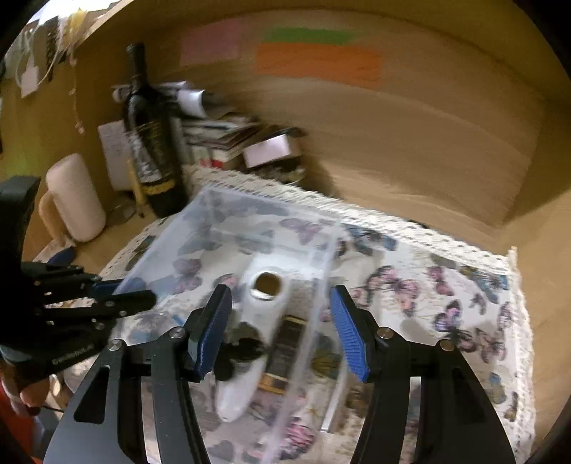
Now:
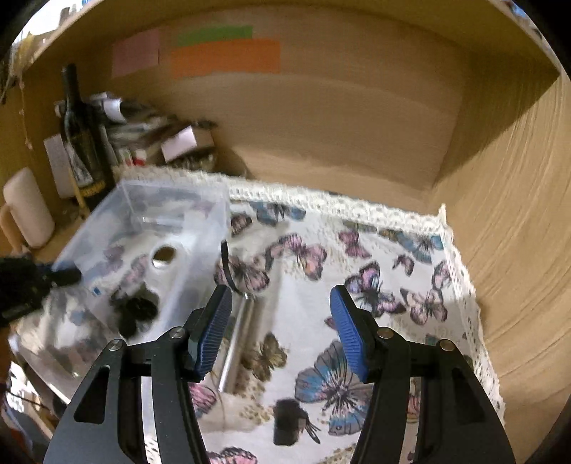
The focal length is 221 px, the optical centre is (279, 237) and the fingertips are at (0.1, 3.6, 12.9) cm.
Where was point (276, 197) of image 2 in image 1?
[370, 224]
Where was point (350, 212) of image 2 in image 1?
[437, 246]
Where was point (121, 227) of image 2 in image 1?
[197, 237]
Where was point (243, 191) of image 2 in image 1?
[337, 212]
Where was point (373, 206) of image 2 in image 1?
[456, 242]
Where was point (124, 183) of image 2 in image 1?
[207, 188]
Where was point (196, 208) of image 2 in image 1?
[286, 226]
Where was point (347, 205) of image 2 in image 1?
[434, 238]
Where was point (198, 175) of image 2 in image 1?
[288, 188]
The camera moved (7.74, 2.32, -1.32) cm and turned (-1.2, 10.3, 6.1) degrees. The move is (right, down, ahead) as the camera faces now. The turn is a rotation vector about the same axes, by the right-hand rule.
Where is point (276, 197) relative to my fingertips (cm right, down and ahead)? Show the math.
In image 1: (370, 224)
Lens distortion: too large to triangulate
Depth by eye ≈ 33.5 cm
Right of the camera = (x − centre x) × depth ÷ focal length = (276 − 279) × 33.5 ÷ 221 = -0.5 cm
Down from the camera = (y − centre y) × depth ÷ focal length = (197 − 237) × 33.5 ÷ 221 = -6.1 cm
From the fingertips = (right, down, depth) − fingertips = (-0.5, -6.1, 33.5) − (0.1, 3.6, 12.9) = (-0.6, -9.7, 20.6) cm
Between the fingers? no
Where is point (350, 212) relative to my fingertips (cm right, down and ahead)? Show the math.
In image 1: (437, 246)
Lens distortion: too large to triangulate
Depth by eye ≈ 32.8 cm
Right of the camera ≈ 11.1 cm
Down from the camera ≈ -3.9 cm
From the fingertips = (right, down, depth) − fingertips = (11.1, -3.9, 32.8) − (0.1, 3.6, 12.9) = (11.0, -7.5, 19.9) cm
Between the fingers? no
